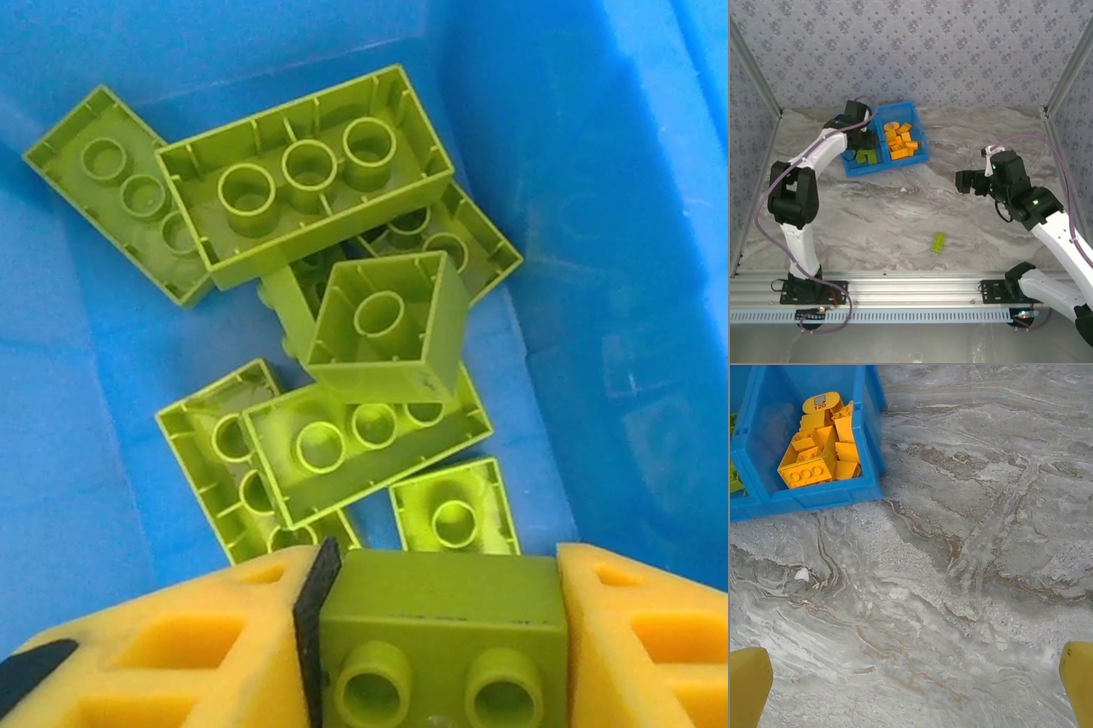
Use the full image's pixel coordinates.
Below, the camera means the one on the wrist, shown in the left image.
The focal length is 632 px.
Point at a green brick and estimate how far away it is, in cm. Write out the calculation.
Location: (447, 648)
Edge pixels: (321, 638), (568, 638)
Apparent span = 568 - 321 = 247 px
Real span: about 3.0 cm
Distance from the camera = focal length * real span / apparent span = 632 * 3.0 / 247 = 7.7 cm
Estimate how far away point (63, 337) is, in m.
0.174
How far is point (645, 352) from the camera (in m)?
0.116
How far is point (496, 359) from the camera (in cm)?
19.4
